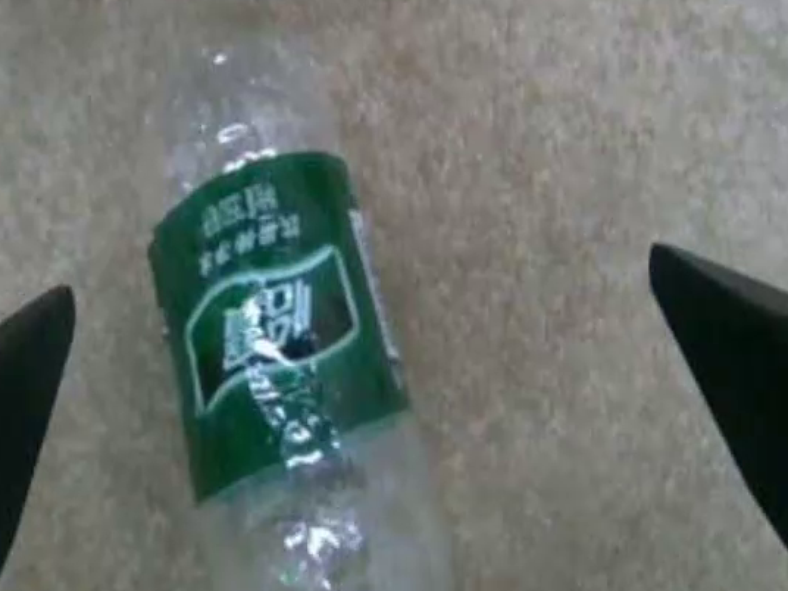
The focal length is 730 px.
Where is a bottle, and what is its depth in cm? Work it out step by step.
Location: (324, 538)
Edges: (184, 420), (400, 376)
Apparent size = √((400 − 184)² + (420 − 376)²) = 220 px
Real size ≈ 5.6 cm
Distance from the camera = focal length × real size ÷ apparent size = 730 × 5.6 ÷ 220 = 18.6 cm
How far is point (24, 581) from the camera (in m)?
0.200
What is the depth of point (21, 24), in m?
0.259
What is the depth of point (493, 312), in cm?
23.8
